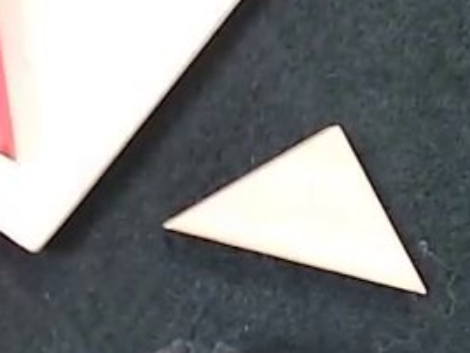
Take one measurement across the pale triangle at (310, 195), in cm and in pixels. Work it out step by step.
True size ~ 2.4 cm
Edges: (294, 260), (328, 127)
Size in pixels = sqrt((328 - 294)**2 + (260 - 127)**2) = 137 px
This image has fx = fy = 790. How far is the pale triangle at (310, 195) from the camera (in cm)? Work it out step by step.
Distance from the camera = focal length * true size / size in pixels = 790 * 2.4 / 137 = 13.8 cm
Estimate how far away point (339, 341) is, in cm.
15.1
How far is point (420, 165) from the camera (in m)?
0.152
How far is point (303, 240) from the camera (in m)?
0.140
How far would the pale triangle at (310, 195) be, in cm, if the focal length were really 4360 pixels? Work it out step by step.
Distance from the camera = focal length * true size / size in pixels = 4360 * 2.4 / 137 = 76.4 cm
